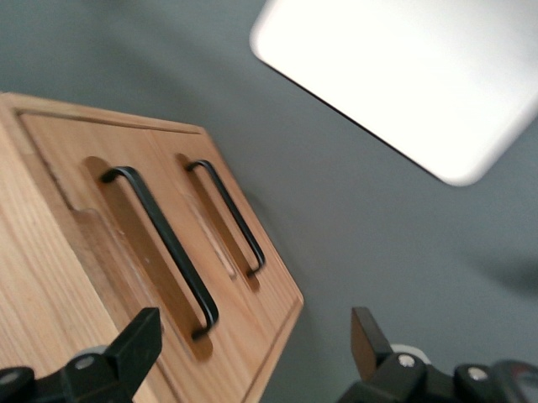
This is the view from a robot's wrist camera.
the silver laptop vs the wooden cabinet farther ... The silver laptop
